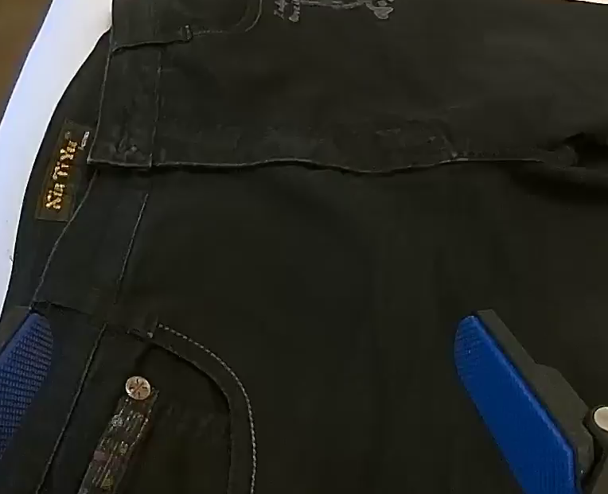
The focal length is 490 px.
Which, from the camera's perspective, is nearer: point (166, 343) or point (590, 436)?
point (590, 436)

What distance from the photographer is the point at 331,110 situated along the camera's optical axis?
0.286m

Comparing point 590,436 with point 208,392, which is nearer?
point 590,436

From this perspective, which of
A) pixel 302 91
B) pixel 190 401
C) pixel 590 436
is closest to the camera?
pixel 590 436

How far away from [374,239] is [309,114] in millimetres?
90

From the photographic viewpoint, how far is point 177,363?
8.14 inches

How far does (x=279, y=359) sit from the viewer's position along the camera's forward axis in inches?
8.33

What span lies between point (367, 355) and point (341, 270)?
0.145 ft

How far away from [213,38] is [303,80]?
0.074 metres

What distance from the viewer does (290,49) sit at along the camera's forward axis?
1.012 ft

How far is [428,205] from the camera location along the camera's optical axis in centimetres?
25.6

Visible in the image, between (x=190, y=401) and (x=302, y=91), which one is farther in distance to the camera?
(x=302, y=91)

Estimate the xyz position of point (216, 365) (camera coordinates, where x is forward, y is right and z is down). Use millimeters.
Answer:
(207, -37, 52)

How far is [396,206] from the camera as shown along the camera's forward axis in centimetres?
25.4

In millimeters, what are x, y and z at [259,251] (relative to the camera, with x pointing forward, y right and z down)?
(238, -22, 2)

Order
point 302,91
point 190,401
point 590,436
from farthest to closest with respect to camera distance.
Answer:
point 302,91 > point 190,401 > point 590,436

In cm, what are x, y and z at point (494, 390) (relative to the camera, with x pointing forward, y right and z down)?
(9.9, 4.1, 3.2)

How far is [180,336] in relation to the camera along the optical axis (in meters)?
0.212

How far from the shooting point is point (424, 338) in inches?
8.66

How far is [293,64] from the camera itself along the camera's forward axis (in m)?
0.303

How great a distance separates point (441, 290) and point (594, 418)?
0.523 ft

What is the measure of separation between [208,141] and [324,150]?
6.5 cm

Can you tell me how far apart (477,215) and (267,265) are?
114 mm
